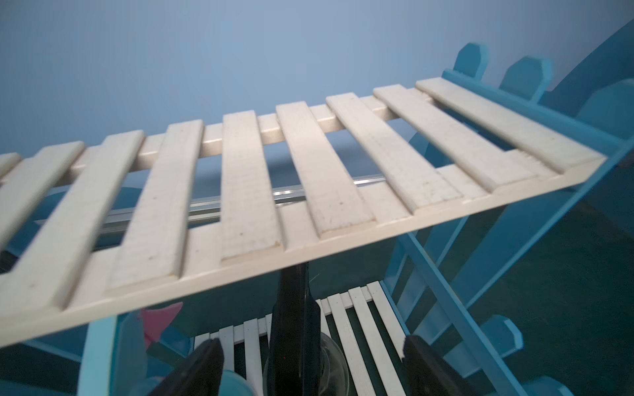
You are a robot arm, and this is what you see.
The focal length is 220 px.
**Question:** Give me the direct distance from point 513,238 to point 404,376. Answer in metres. Round it. Answer in JSON.
**Answer:** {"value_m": 0.21}

**Question:** Compare the depth of point 404,376 and point 513,238. Which is farther? Answer in JSON.
**Answer:** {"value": "point 404,376"}

**Question:** In terms of distance from the camera, does point 402,169 exceed point 401,22? Answer in JSON.
**Answer:** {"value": false}

**Question:** Is point 69,170 nearer the camera than point 431,29 is? Answer in JSON.
**Answer:** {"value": true}

**Question:** How far does point 459,282 lie from the point of view of this shot, in metres? Round it. Answer in JSON.
**Answer:** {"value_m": 0.17}

